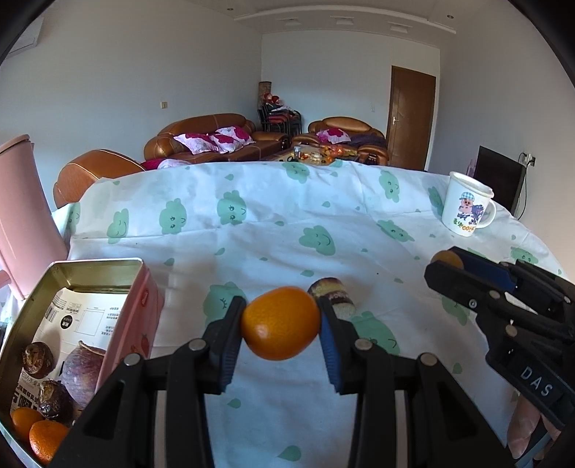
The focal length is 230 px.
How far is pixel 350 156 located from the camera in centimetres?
216.3

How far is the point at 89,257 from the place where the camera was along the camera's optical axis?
0.214 m

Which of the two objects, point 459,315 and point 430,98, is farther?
point 430,98

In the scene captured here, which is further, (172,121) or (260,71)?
(260,71)

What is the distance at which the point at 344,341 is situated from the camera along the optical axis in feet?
0.256

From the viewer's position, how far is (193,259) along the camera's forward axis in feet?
0.784

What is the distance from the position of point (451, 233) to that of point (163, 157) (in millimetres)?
2477

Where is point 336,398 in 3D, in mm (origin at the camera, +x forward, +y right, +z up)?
(118, 35, -110)

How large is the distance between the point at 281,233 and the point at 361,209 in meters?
0.154

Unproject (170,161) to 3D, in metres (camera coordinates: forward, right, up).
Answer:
(1.232, -0.741, 0.475)

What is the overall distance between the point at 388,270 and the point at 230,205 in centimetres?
23.3

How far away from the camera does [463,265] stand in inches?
4.53

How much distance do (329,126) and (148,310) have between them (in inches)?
159.21

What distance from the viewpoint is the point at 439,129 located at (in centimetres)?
310.6

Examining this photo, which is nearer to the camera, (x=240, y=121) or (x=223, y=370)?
(x=223, y=370)

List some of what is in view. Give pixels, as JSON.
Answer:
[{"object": "open pink tin", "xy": [73, 325]}]

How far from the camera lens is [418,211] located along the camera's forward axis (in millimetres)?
377

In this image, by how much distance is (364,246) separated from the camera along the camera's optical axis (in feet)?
0.899
